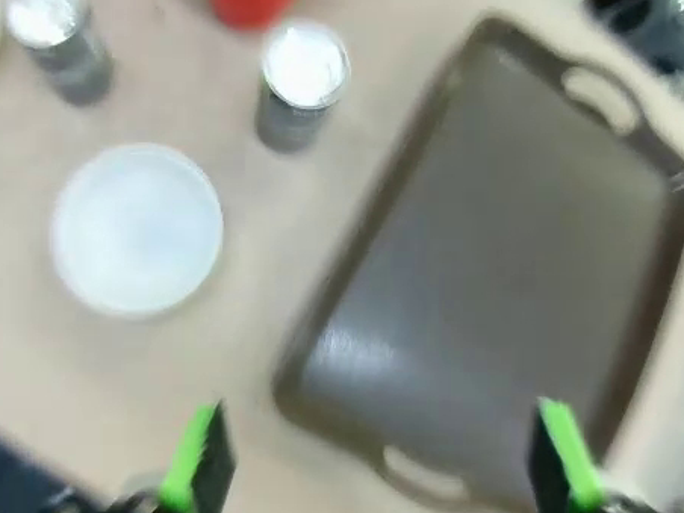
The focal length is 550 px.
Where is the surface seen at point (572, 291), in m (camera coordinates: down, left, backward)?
(0.030, -0.198, -0.444)

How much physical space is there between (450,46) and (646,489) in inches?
59.66

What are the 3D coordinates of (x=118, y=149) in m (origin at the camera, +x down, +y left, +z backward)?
(-0.082, 0.171, -0.391)

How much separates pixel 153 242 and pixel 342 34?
228 millimetres

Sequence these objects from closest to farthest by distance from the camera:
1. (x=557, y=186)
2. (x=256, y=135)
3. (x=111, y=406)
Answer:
(x=111, y=406) → (x=256, y=135) → (x=557, y=186)

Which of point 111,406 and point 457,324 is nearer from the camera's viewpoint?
point 111,406

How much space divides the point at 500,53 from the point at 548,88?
5.4 cm

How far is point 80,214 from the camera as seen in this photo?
0.379m

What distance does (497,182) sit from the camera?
0.440 m

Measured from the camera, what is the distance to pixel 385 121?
0.431 meters

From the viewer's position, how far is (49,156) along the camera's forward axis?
1.245ft

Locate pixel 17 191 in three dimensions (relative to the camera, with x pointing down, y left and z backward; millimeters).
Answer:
(-51, 251, -372)

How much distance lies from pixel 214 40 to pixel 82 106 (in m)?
0.118

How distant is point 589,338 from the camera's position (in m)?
0.444

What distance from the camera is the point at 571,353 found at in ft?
1.440

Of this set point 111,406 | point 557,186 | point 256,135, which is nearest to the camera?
point 111,406

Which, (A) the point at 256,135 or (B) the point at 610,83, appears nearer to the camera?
(A) the point at 256,135

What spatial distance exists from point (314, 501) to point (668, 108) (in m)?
0.507

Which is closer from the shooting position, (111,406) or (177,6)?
(111,406)

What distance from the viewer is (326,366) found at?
0.401 meters

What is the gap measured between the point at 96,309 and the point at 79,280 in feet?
0.081

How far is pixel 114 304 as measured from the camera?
375mm

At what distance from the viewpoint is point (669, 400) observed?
455mm
